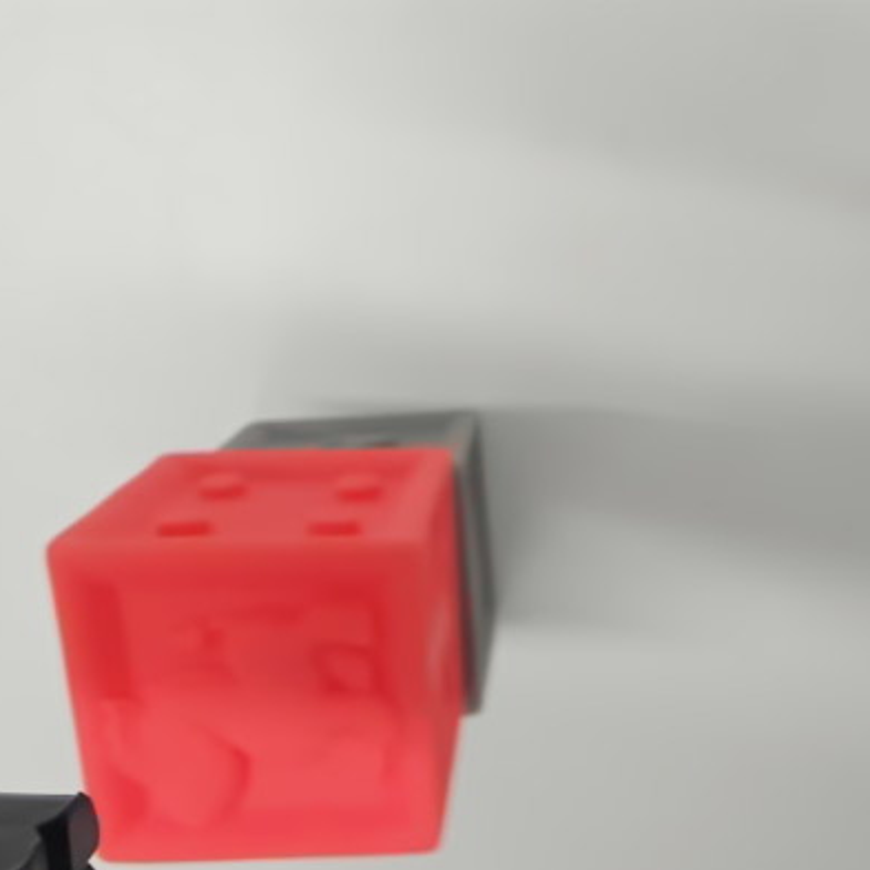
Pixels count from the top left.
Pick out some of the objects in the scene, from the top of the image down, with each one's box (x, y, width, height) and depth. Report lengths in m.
gray cube: [224, 412, 272, 299], 0.248 m
red cube: [49, 447, 418, 414], 0.170 m

